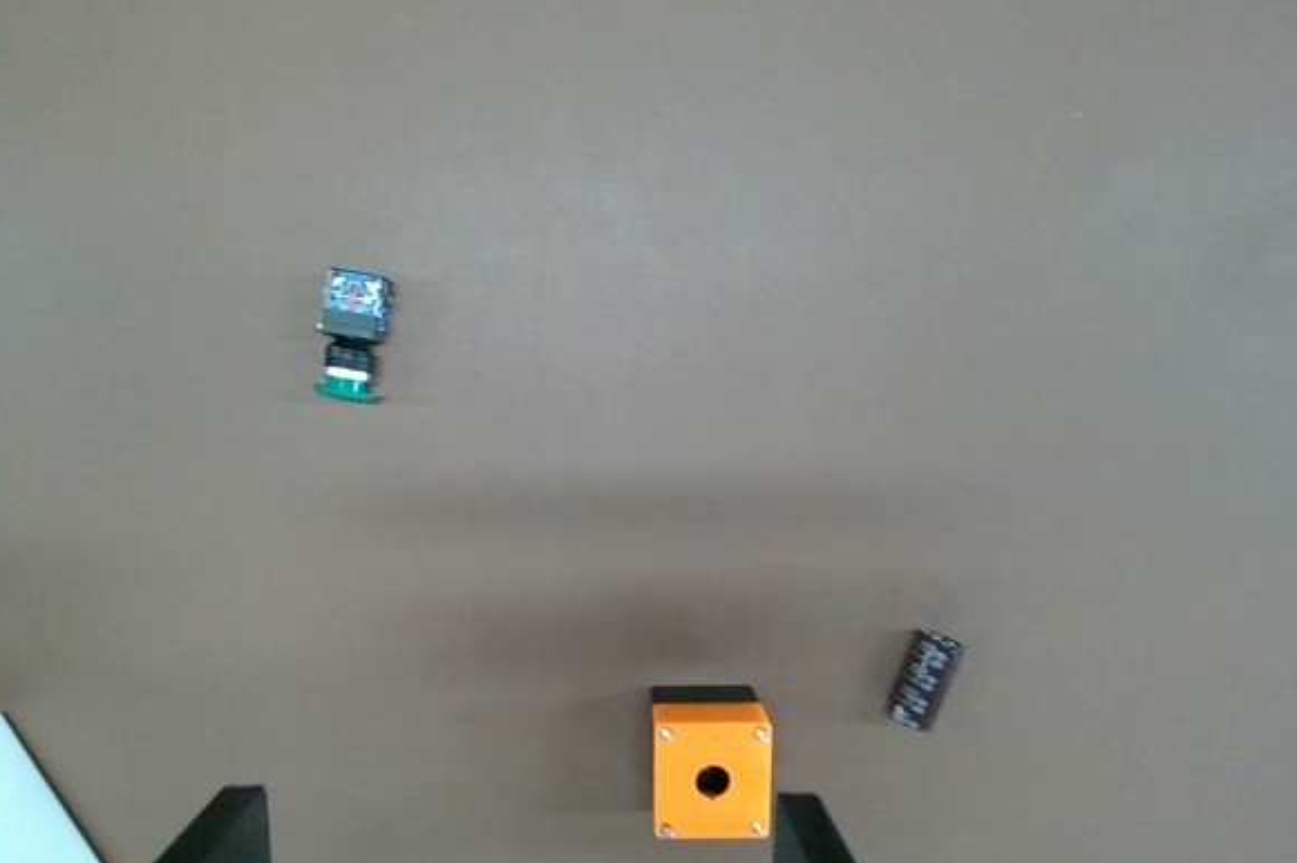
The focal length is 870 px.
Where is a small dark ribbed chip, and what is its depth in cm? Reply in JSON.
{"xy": [931, 662], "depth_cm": 56.0}
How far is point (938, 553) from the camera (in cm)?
57.2
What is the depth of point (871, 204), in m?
0.535
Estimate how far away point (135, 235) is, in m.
0.547
